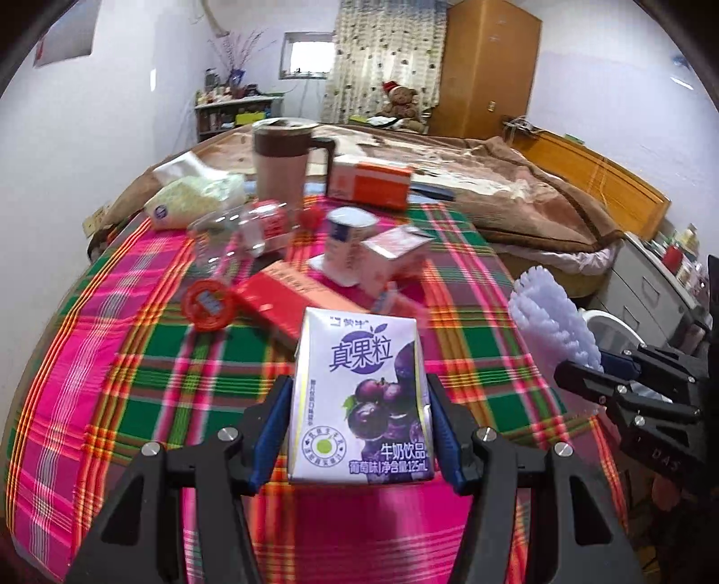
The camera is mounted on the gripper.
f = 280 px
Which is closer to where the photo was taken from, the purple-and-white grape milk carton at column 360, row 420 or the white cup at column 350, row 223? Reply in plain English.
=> The purple-and-white grape milk carton is nearer the lens.
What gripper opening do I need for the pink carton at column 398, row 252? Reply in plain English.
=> About 1.8 in, judging by the image.
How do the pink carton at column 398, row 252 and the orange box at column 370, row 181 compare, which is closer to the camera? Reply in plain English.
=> The closer one is the pink carton.
